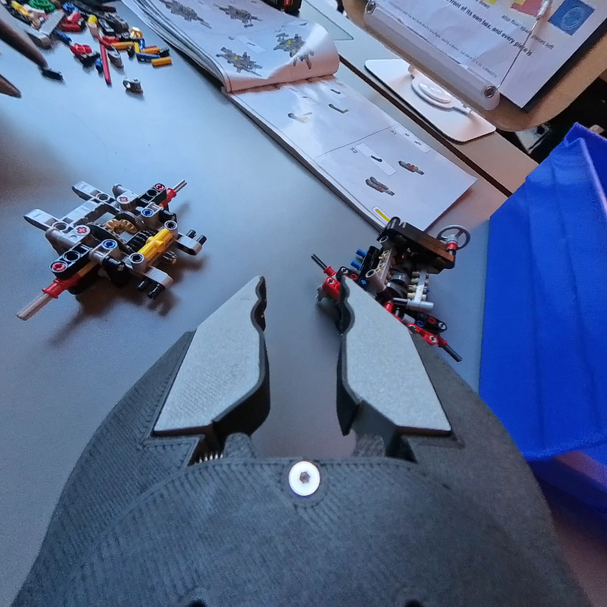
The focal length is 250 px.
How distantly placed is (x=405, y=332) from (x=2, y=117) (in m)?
0.327

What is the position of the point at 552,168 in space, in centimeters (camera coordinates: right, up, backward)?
(23.1, 12.5, -23.7)

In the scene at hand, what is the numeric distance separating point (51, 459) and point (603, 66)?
1.873ft

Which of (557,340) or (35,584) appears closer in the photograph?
(35,584)

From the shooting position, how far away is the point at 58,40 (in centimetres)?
25.6

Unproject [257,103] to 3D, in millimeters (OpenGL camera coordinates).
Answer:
(-53, 227, -289)

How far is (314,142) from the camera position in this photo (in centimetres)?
28.3

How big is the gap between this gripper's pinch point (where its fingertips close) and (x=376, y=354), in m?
0.079

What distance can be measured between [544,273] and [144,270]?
0.273 metres

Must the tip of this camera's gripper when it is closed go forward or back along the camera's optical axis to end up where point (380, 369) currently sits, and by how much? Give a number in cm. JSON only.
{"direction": "back", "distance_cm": 7.4}

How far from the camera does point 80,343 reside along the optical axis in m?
0.142

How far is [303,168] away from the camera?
0.266 meters

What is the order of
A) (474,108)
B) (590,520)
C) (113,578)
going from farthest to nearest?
(474,108), (590,520), (113,578)

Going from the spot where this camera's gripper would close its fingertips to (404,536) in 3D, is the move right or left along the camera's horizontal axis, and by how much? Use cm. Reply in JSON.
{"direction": "right", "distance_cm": 1.7}

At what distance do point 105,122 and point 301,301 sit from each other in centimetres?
23.5

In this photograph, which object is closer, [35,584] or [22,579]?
[35,584]

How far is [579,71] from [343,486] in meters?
0.478

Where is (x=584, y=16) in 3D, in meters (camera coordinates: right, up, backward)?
(0.298, 0.304, -0.270)

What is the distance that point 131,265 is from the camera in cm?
15.2

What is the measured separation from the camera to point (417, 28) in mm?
324

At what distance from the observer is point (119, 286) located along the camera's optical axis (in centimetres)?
15.9

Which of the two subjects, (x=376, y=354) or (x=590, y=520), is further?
(x=590, y=520)

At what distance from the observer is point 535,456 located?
0.129 metres

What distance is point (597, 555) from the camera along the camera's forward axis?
0.531 feet

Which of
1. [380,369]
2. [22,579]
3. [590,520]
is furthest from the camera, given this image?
[590,520]

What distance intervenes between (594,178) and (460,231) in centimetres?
9.3

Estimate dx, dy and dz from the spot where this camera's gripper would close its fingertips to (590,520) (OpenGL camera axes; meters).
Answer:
(0.193, -0.160, -0.018)
